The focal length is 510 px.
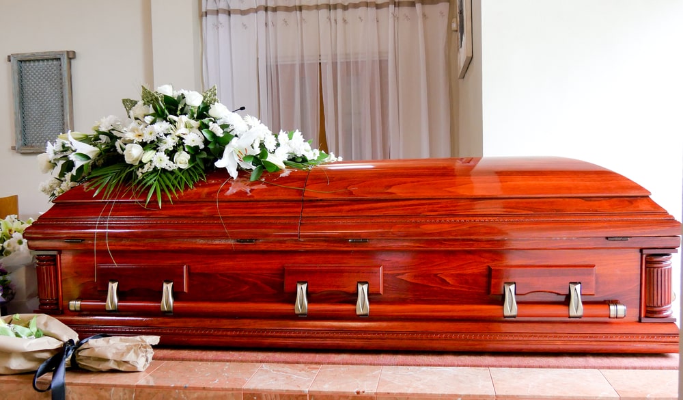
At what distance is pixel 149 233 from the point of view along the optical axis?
4.39 feet

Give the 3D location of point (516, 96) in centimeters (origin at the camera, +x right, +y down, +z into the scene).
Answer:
(89, -52, 256)

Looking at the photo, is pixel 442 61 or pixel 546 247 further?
pixel 442 61

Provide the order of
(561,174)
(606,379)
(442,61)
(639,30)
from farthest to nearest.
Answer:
(442,61) → (639,30) → (561,174) → (606,379)

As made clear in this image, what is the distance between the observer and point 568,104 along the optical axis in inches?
99.5

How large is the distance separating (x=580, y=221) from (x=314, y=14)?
3.90 metres

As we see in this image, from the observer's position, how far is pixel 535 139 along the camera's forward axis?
2566mm

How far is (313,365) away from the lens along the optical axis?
49.0 inches

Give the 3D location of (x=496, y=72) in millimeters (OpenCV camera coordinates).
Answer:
(784, -644, 2564)

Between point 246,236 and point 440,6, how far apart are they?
3.80m

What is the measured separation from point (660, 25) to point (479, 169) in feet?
5.65

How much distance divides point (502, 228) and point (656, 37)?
1.86 meters

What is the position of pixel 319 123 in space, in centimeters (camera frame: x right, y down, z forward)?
(-21, -72, 473)

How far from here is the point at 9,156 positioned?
4.98 meters

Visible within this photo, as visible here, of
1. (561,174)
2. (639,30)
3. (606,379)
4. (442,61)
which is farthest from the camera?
(442,61)

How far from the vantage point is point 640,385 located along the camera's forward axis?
1085 millimetres

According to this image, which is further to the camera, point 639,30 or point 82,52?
point 82,52

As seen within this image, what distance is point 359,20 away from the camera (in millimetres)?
4555

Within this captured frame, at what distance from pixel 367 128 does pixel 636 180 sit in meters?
2.50

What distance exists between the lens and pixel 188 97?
151cm

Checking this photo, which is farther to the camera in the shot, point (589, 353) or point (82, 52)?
point (82, 52)

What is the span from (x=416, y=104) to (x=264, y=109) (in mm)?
1398

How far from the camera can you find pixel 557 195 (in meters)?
1.27
